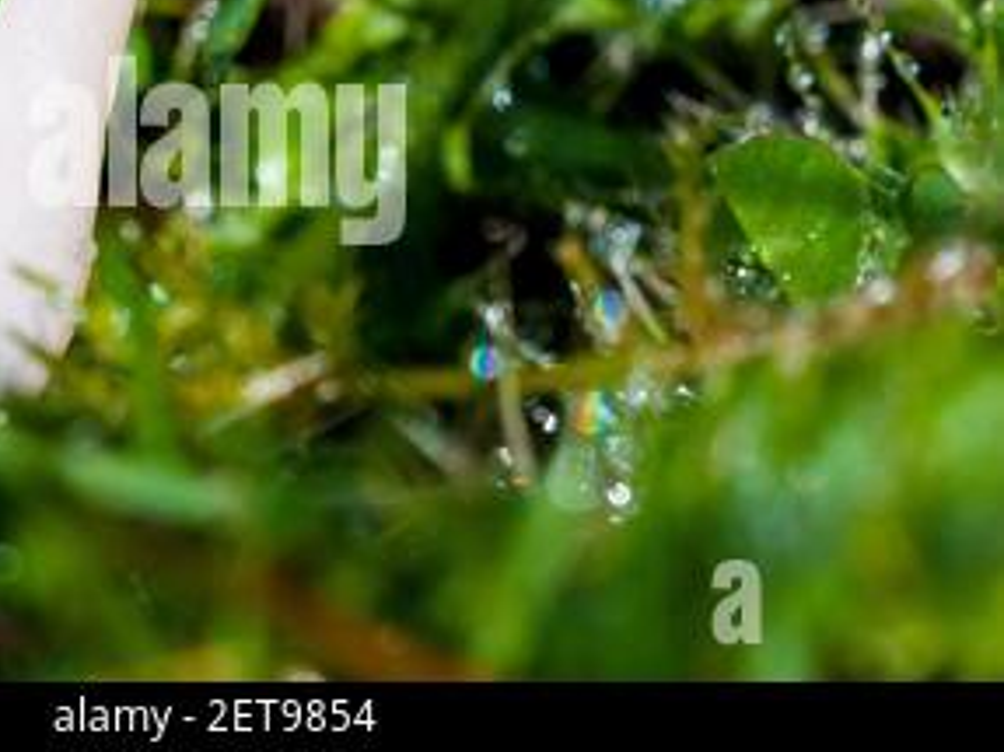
[request] I'd like the distance from the camera to the point at x=64, y=232. Report lengths in cm.
[reply] Around 25.2 cm
[request] Camera distance of the point at x=834, y=533? Report lengths in cm.
[reply] Around 19.9 cm
[request] Is the point at x=211, y=526 farther from the camera than the green leaf seen at x=799, y=211?
[reply] No
[request] What's the range from the camera to the point at x=865, y=323? Report lengths in cm.
[reply] Around 21.0 cm
